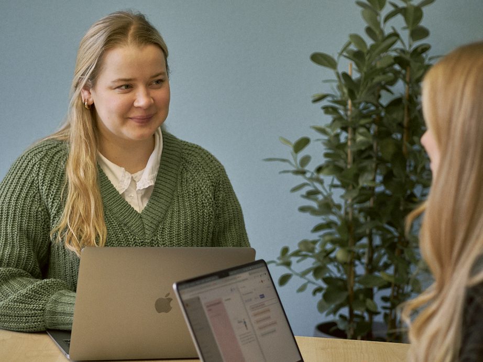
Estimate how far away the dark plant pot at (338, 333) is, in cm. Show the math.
Endpoints: (314, 327), (386, 332)
True size ≈ 19.7 cm
Apparent size = √((386 − 314)² + (332 − 327)²) = 72 px
Focal length ≈ 990 px
Distance from the camera = focal length × true size / apparent size = 990 × 19.7 / 72 = 270.9 cm
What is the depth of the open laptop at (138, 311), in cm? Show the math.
Endpoints: (48, 333), (255, 252)
True size ≈ 37.0 cm
Apparent size = √((255 − 48)² + (333 − 252)²) = 222 px
Distance from the camera = focal length × true size / apparent size = 990 × 37.0 / 222 = 165.0 cm
